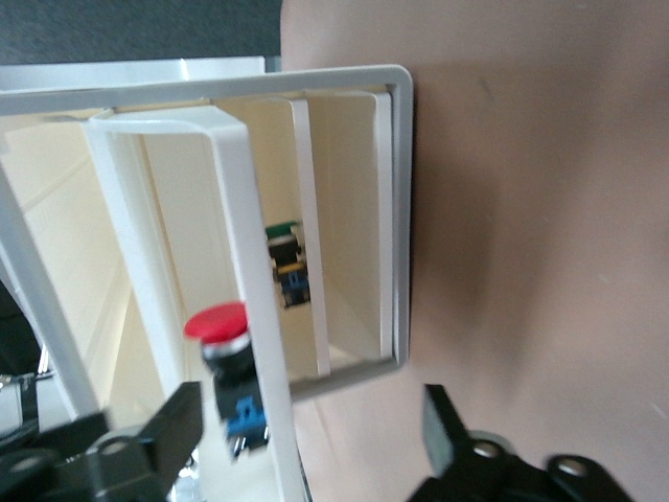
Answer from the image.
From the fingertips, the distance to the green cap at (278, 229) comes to 0.228 meters.
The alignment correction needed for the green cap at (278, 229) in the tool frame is 0.044 meters to the left and 0.067 meters up.
